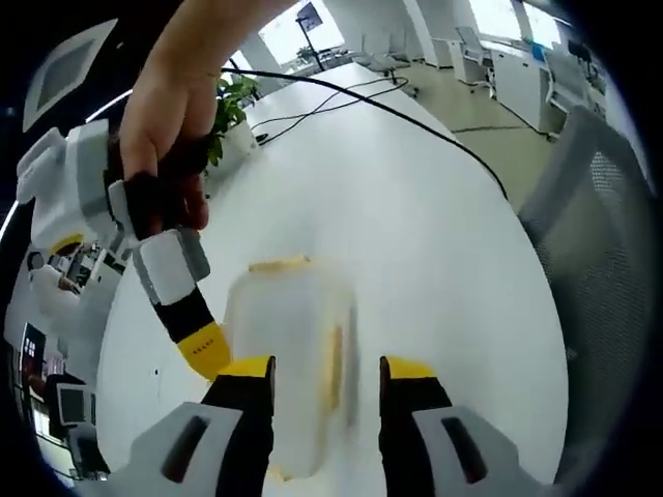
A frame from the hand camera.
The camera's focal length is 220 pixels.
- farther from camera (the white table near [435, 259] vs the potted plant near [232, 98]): the potted plant
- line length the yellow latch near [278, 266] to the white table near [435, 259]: 0.198 m
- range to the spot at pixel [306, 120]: 0.585 m
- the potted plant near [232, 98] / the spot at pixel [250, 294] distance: 0.526 m
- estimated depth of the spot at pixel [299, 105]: 0.753 m
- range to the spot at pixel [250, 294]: 0.284 m
